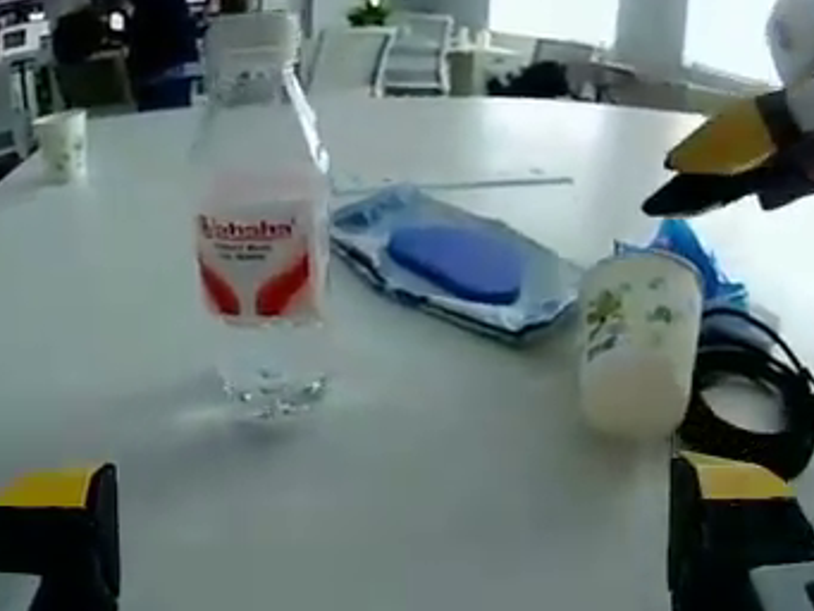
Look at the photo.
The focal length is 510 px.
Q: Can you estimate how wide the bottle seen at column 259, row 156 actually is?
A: 4.9cm
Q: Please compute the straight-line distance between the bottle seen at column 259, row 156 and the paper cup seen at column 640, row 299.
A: 18.1cm
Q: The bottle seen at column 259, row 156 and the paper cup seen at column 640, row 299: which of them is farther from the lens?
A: The paper cup
